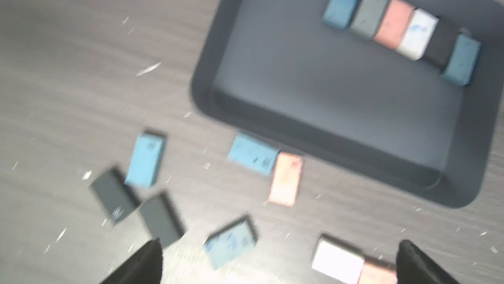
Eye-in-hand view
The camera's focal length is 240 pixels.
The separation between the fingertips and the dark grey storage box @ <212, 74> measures 0.193 meters.
